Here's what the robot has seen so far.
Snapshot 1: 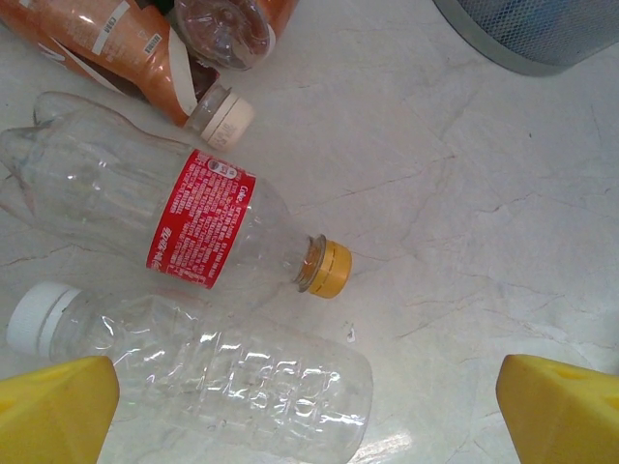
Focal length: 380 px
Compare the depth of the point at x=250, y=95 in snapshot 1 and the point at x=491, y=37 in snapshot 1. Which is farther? point at x=491, y=37 in snapshot 1
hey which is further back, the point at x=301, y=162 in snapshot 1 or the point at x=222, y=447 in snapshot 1 point at x=301, y=162 in snapshot 1
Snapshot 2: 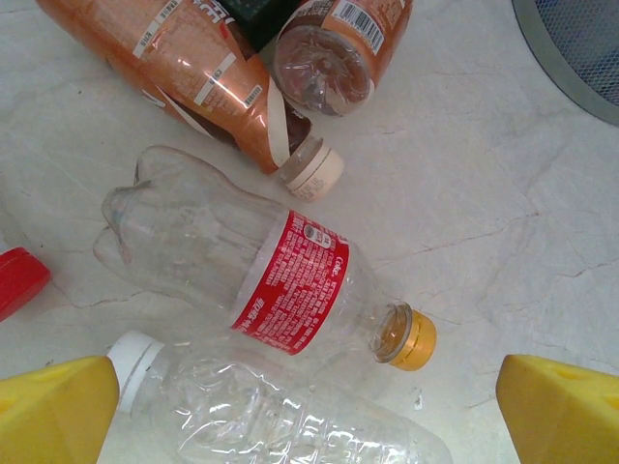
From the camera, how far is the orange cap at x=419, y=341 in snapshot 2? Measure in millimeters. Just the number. 179
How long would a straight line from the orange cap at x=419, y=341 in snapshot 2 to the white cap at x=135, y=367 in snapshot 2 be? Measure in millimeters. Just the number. 126
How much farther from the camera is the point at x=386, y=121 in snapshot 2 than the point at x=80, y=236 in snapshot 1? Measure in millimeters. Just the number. 88
